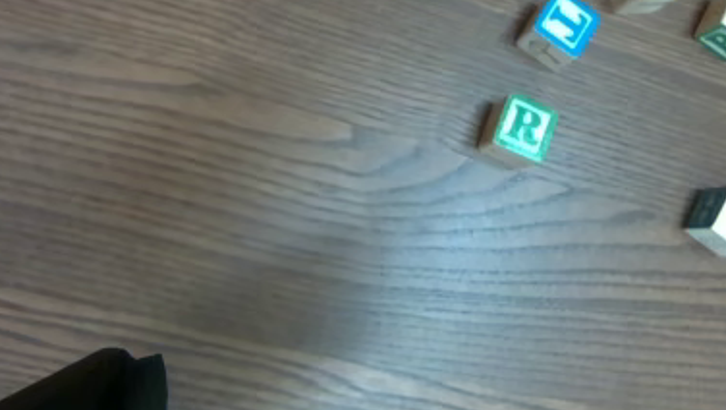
On a centred gripper, which side is a bumper pad against the blue-lettered cube seen at column 555, row 37 least needed, left or right?
1. left
2. right
Answer: 1
In normalised coordinates running from -1 at the right edge to +1 at the left edge, is the blue-lettered cube seen at column 555, row 37's horizontal coordinate positive or negative?
1. negative
2. positive
Answer: 1
